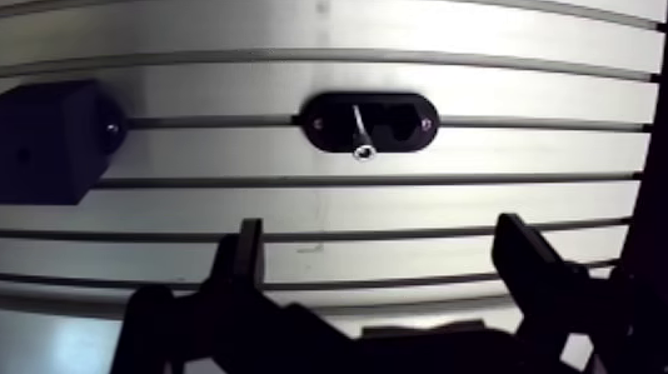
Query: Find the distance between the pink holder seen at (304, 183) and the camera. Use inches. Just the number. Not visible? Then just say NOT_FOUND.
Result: NOT_FOUND
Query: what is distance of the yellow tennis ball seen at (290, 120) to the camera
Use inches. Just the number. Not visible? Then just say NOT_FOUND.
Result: NOT_FOUND
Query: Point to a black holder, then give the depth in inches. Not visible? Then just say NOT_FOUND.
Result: (400, 121), 13.8 inches
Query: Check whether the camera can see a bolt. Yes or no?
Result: yes
